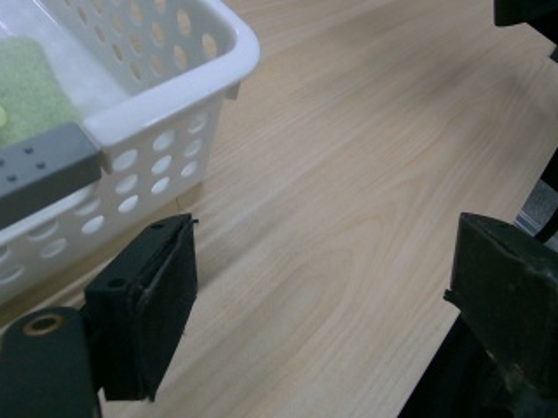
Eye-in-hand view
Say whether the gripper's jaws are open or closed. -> The gripper's jaws are open, with a wide gap between them.
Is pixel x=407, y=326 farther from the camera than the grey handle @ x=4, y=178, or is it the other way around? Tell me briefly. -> It's pixel x=407, y=326.
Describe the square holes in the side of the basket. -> The holes are rounded, not square.
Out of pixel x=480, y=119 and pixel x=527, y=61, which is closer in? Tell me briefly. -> Pixel x=480, y=119 is in front.
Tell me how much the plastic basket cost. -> The photo can't show what the basket cost, so I can't tell.
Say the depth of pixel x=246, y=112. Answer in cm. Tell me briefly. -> I'd say 22.3 cm.
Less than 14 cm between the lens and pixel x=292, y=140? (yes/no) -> no
